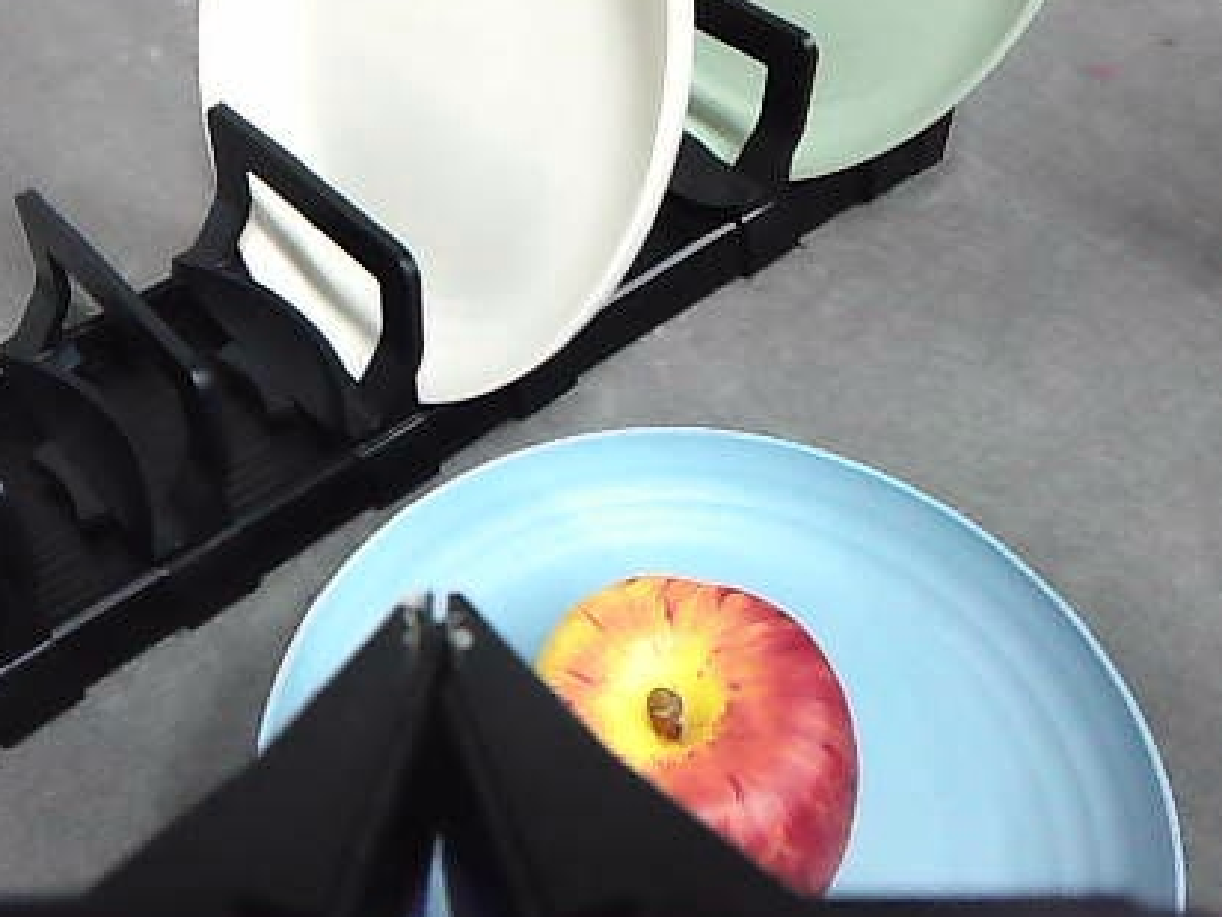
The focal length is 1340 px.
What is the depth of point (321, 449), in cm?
40.0
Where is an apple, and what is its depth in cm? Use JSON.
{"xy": [692, 678], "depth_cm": 27.3}
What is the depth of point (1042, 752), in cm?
31.5
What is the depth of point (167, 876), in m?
0.080
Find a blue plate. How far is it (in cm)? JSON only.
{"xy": [1009, 752], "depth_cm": 31.8}
